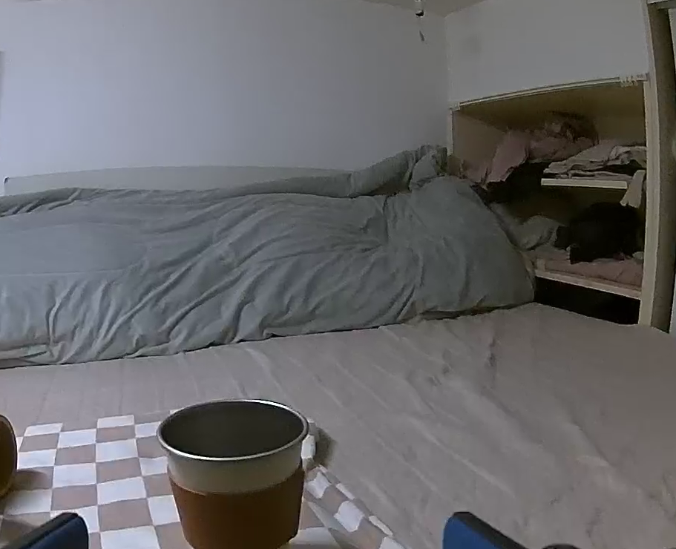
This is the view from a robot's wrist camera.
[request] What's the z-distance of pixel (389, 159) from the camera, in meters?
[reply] ~1.69 meters
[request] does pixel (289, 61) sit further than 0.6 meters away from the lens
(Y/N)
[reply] Y
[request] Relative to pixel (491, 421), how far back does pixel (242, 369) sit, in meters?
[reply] ~0.23 meters
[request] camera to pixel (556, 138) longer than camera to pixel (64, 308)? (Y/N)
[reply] Y
